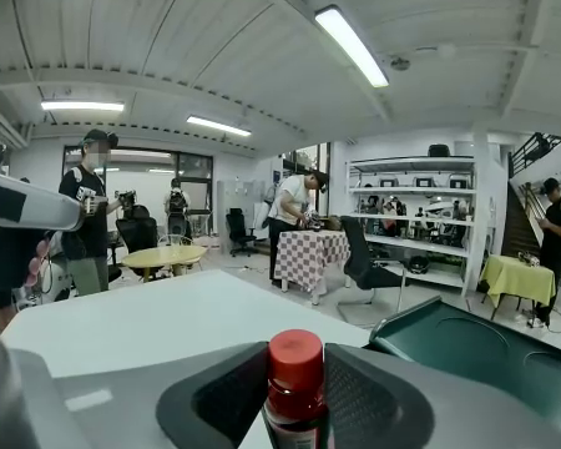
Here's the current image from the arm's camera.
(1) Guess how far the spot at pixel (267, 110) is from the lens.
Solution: roughly 343.4 cm
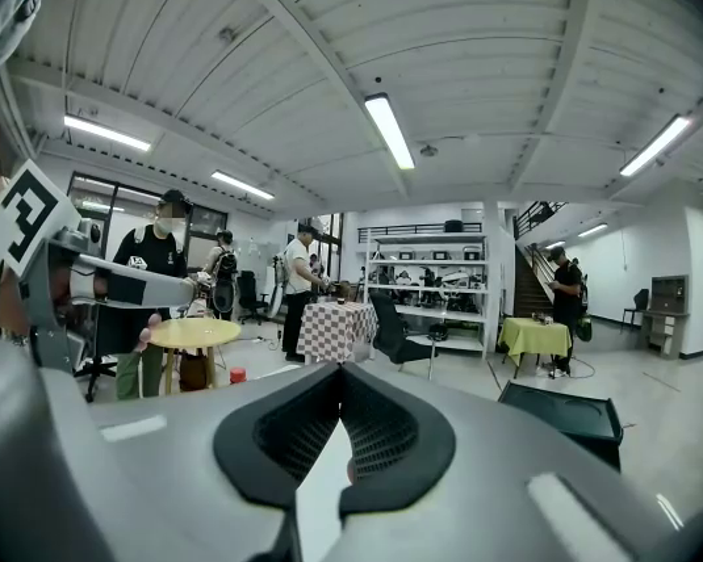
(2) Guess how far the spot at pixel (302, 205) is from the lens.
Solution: roughly 489.1 cm
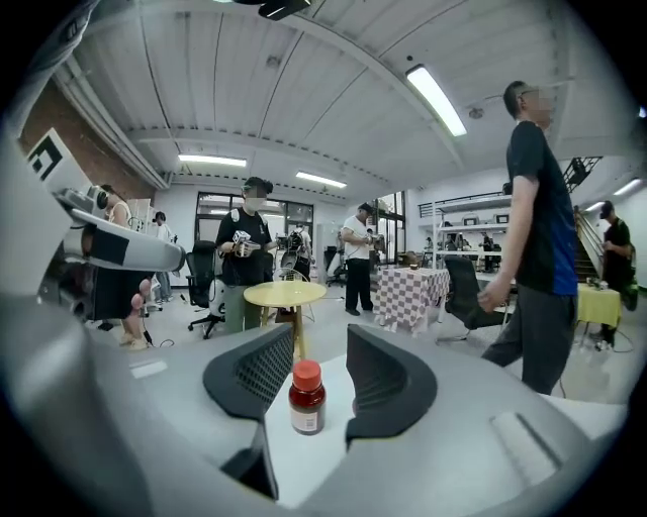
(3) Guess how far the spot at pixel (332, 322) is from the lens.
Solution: roughly 211.3 cm
